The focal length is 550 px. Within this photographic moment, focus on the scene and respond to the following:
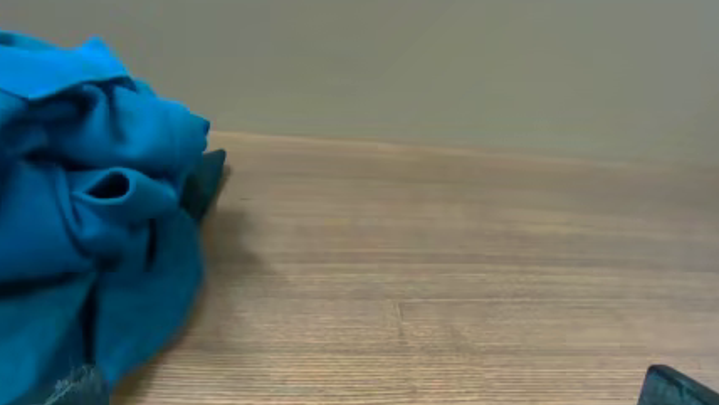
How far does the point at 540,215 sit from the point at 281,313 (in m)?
0.281

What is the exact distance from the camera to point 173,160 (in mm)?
331

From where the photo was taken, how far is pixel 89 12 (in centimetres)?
54.2

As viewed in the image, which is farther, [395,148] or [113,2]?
[395,148]

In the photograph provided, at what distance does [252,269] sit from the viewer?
15.93 inches

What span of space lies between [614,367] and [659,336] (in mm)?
60

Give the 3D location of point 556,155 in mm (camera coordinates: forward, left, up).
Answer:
(655, -241, 57)

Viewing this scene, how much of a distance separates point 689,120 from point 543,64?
0.689ft

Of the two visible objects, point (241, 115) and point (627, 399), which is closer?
point (627, 399)

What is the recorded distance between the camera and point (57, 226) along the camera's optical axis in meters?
0.264

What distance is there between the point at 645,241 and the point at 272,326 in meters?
0.359

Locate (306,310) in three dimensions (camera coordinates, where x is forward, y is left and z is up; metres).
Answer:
(0.372, 0.035, -0.073)

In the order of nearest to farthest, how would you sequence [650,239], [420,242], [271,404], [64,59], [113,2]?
[271,404], [64,59], [420,242], [650,239], [113,2]

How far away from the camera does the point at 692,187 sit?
0.622m

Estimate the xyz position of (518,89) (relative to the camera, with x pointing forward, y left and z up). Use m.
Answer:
(0.612, -0.181, 0.128)

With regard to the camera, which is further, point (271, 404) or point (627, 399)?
point (627, 399)

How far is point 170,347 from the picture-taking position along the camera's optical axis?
331 mm

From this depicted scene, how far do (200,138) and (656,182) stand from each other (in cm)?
52.1

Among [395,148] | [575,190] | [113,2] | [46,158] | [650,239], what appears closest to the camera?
[46,158]

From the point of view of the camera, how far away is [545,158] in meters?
0.641

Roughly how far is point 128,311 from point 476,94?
0.441 meters

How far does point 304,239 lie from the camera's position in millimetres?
445

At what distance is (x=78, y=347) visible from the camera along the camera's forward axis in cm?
27.9
